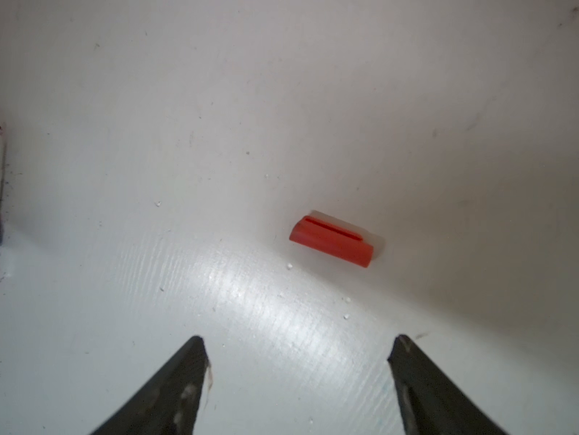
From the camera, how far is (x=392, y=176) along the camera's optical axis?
0.395 feet

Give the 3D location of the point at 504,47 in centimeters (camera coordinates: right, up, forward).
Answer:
(9.6, 7.1, 10.3)

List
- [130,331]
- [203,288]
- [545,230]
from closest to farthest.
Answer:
[545,230], [203,288], [130,331]

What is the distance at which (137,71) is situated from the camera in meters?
0.158

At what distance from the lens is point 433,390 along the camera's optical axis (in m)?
0.064

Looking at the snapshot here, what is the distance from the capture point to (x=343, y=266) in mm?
131

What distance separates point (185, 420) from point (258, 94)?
0.139 metres

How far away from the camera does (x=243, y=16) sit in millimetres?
135

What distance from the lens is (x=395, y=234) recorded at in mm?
122

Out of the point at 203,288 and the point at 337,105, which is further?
the point at 203,288

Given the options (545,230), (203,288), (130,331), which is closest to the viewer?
(545,230)

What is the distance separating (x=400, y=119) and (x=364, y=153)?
22 millimetres

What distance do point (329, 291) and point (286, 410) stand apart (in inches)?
2.98

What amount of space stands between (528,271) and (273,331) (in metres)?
0.131

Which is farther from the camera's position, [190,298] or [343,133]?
[190,298]

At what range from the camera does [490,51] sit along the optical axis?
104 millimetres

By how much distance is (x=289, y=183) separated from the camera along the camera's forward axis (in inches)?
5.34

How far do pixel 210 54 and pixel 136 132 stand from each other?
0.068m

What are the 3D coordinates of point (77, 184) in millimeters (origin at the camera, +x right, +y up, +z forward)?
(-153, 23, 181)

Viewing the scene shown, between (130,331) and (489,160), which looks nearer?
(489,160)

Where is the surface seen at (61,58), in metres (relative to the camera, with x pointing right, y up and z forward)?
(-0.160, 0.105, 0.175)

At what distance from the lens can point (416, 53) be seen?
11.3cm

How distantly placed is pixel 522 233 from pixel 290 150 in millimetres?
117
